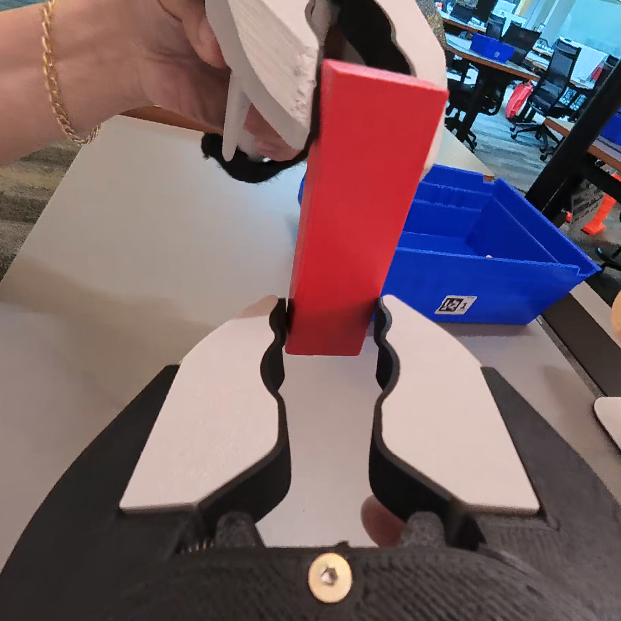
Prompt: How much farther into the scene does the surface at x=501, y=31 lie than the block @ x=361, y=191? Report lengths in cm.
Response: 392.2

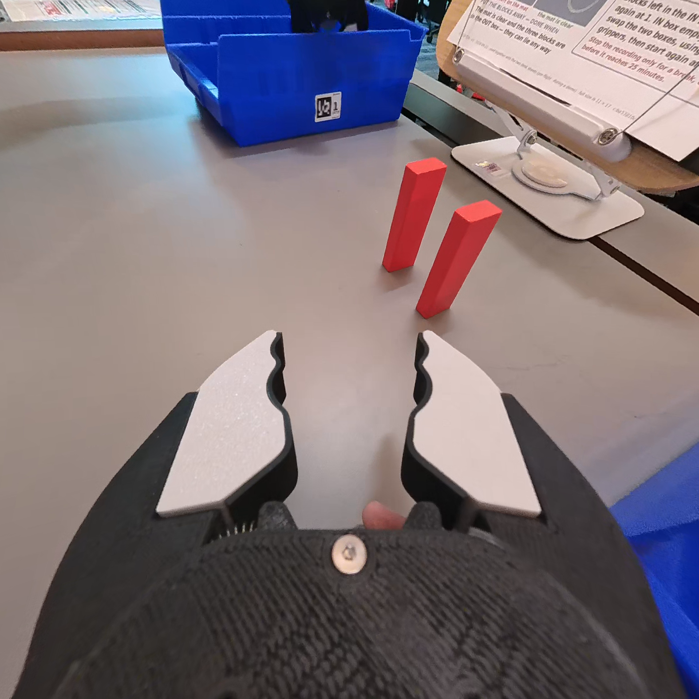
Prompt: How much farther into the scene does the wide grey table @ x=151, y=234 lie than the surface at x=390, y=496? Report lengths in cm.
Response: 10.3

